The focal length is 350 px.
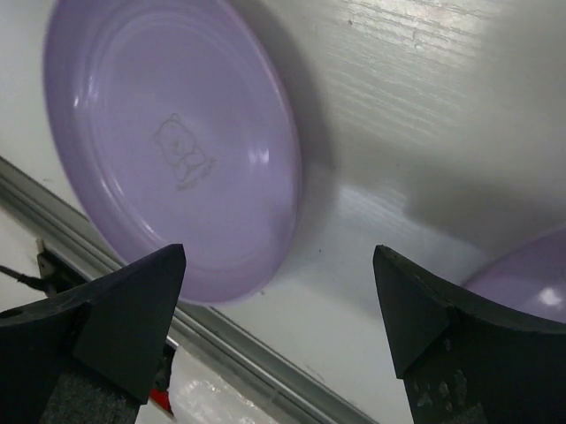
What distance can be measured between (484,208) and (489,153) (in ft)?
0.08

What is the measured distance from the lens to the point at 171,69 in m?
0.20

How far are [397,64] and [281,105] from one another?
0.05 metres

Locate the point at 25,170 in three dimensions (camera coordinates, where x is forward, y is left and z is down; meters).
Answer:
(0.346, 0.268, -0.040)

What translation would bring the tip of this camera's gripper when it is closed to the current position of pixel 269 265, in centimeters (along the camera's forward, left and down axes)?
(5.9, 0.7, 1.4)

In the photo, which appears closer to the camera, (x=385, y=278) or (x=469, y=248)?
(x=385, y=278)

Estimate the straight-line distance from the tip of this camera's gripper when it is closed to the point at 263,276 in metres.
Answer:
0.06

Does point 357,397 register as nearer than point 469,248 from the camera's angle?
No

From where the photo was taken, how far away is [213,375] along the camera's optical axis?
0.30 meters

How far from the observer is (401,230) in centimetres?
16.7

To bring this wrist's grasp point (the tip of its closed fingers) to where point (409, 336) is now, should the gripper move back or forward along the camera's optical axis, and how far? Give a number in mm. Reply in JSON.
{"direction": "back", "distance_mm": 45}

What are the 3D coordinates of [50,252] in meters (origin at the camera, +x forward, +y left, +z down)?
(0.386, 0.270, 0.048)

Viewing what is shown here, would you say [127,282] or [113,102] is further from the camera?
[113,102]

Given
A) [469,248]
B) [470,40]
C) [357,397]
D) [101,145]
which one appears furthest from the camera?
[101,145]

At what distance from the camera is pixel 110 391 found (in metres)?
0.09

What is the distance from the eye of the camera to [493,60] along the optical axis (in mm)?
125

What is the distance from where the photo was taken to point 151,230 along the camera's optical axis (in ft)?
0.89

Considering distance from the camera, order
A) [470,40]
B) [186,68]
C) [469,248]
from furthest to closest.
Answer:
[186,68], [469,248], [470,40]

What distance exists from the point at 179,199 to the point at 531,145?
0.20 meters

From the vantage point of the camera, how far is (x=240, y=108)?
187 mm

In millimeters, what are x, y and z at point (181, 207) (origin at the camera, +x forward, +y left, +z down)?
(242, 76, -2)

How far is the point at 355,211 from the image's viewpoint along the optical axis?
176 mm

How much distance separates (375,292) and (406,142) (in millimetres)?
83

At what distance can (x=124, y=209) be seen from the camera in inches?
10.73

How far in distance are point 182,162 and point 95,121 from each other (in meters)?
0.09

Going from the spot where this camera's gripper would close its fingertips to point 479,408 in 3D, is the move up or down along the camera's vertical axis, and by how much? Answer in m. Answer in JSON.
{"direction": "down", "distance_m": 0.022}

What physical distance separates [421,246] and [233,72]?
0.13 metres
